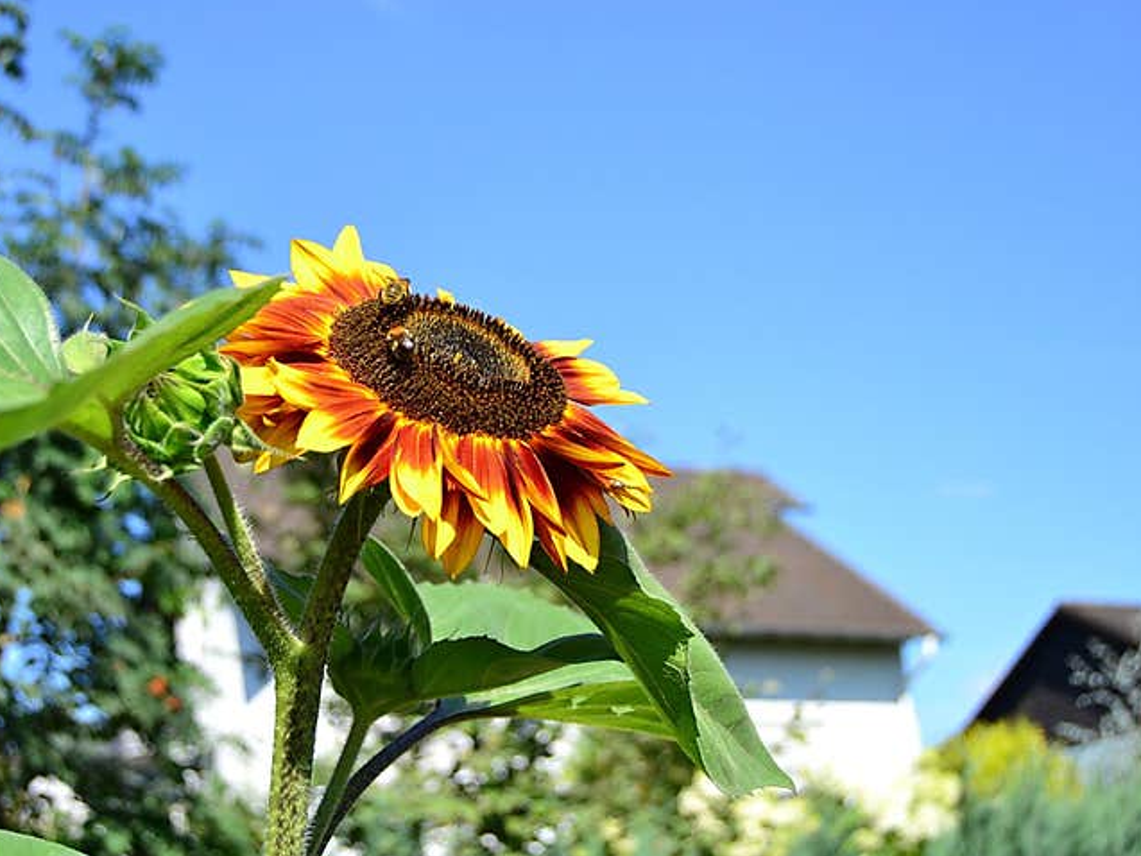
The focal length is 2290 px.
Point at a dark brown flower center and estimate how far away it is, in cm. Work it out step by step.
Location: (448, 364)
Edge pixels: (334, 321), (565, 409)
Span in the image = √((565 − 334)² + (409 − 321)²) = 247 px
Physical span ≈ 7.9 cm
Distance = focal length × physical span ÷ span in the image = 2290 × 7.9 ÷ 247 = 73.2 cm
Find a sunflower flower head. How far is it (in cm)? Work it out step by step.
Location: (437, 410)
Edge pixels: (233, 274), (645, 511)
Span in the image = √((645 − 233)² + (511 − 274)²) = 475 px
Physical span ≈ 15.1 cm
Distance = focal length × physical span ÷ span in the image = 2290 × 15.1 ÷ 475 = 72.8 cm
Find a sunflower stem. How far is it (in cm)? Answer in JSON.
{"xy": [308, 686], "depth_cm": 68.0}
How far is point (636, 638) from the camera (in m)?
0.687
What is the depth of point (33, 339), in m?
0.632
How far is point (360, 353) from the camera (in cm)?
73.7
